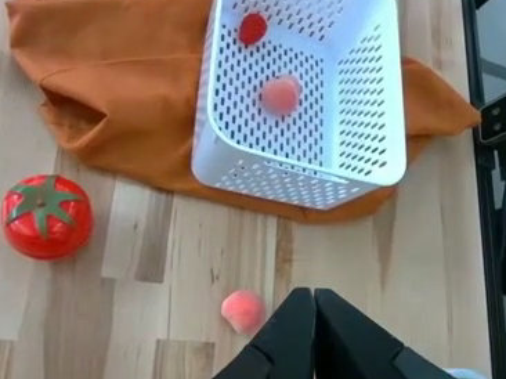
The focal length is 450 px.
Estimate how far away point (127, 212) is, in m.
0.337
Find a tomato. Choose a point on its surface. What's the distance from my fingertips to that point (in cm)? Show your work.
Where the fingertips would meet: at (320, 312), depth ≈ 11.0 cm
Tomato: at (47, 220), depth ≈ 27.0 cm
Ahead = object depth − fingertip depth = 27.0 − 11.0 = 16.0 cm
Right of the fingertips ≈ -15.0 cm
Down from the fingertips ≈ -2.7 cm
Total distance = √(ahead² + right² + down²) = √(16.0² + (-15.0)² + (-2.7)²) = 22.1 cm
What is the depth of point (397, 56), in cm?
35.3
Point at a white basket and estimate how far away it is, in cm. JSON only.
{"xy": [324, 38], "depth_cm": 43.0}
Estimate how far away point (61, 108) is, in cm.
32.8
